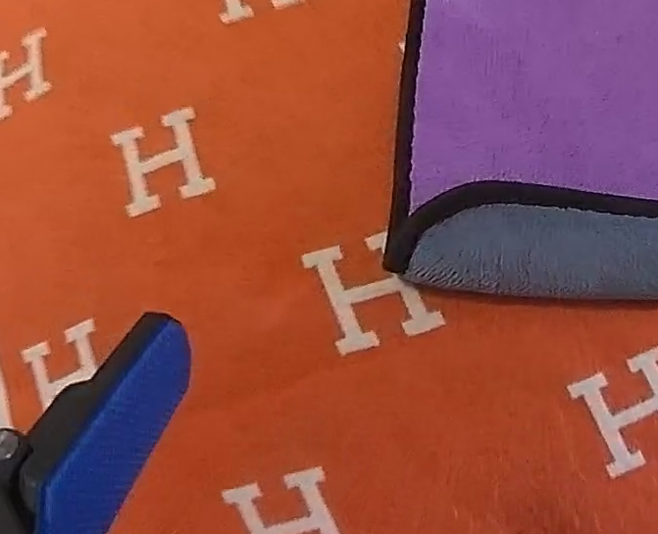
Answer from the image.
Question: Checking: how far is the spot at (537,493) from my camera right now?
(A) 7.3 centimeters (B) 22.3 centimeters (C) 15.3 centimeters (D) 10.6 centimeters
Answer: B

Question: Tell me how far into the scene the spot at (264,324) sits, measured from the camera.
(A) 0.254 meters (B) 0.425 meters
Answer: A

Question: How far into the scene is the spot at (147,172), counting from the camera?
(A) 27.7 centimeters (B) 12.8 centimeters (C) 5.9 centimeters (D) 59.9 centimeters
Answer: A

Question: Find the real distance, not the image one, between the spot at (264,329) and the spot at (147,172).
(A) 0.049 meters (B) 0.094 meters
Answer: B

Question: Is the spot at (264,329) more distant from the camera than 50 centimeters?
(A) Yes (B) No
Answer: B

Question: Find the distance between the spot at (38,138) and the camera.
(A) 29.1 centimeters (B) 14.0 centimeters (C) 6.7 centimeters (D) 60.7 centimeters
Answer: A

